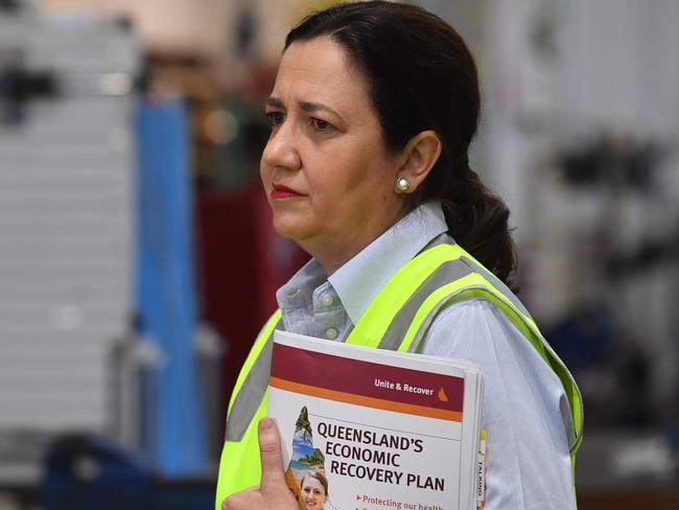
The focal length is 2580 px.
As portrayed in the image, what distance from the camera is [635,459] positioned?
1139cm

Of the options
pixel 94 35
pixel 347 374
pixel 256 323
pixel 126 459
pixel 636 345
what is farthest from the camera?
pixel 636 345

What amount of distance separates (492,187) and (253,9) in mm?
21626

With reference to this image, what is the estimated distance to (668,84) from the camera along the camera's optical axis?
2542cm

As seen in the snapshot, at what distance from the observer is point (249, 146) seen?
19.6m

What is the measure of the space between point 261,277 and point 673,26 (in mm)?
12732

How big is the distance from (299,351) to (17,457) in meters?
7.14

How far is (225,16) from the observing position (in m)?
25.5

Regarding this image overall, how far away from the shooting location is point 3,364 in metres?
11.5

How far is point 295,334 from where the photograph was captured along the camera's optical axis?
10.5 feet

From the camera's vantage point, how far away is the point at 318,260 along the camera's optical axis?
3.80 meters

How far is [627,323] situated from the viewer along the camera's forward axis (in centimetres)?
2444

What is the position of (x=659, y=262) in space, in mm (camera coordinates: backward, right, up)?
(-23906, 2969, -73)

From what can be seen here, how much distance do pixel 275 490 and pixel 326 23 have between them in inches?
27.3

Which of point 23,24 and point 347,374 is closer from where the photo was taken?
point 347,374

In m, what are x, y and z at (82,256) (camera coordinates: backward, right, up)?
(-11.50, -1.15, -0.01)

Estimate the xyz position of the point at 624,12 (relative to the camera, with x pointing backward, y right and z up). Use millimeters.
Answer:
(-25344, 2798, 2388)

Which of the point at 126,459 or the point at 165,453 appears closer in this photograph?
the point at 126,459

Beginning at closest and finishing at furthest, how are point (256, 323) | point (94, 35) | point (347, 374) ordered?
point (347, 374), point (94, 35), point (256, 323)

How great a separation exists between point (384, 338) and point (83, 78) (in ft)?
26.8

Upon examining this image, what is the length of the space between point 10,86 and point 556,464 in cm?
843

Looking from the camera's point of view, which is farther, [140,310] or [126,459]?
[140,310]

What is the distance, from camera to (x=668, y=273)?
948 inches
